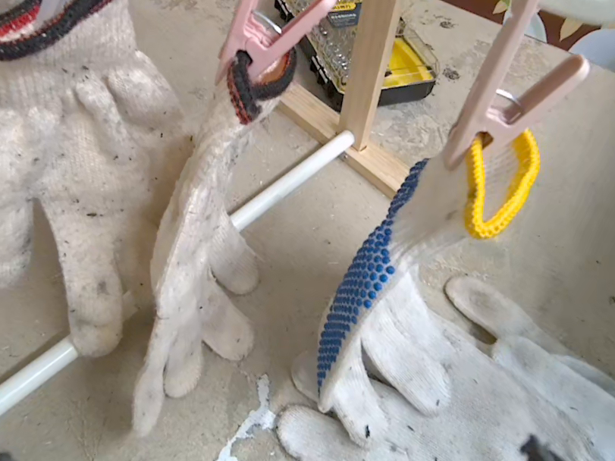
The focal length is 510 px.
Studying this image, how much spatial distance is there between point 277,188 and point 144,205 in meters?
0.15

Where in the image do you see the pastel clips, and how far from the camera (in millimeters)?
(255,40), 198 millimeters

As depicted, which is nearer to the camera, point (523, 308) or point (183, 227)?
point (183, 227)

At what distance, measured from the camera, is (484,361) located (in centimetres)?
34.2

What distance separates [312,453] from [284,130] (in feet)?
0.87

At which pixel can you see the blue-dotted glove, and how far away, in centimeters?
[372, 289], 23.2 centimeters

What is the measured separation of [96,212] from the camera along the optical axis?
0.26 metres

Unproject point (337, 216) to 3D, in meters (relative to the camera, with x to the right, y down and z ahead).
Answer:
(0.023, -0.012, 0.423)

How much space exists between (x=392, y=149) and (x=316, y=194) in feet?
0.32

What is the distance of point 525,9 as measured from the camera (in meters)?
0.17

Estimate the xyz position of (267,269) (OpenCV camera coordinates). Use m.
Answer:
(-0.032, 0.026, 0.383)

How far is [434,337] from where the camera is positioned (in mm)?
341

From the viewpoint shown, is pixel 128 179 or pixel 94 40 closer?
pixel 94 40

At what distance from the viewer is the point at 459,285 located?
39.8 cm

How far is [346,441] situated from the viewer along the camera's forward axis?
317mm

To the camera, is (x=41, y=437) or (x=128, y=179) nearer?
(x=128, y=179)

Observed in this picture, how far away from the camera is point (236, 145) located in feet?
0.71

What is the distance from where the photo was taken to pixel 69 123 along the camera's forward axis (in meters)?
0.23

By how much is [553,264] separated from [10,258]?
39.1cm
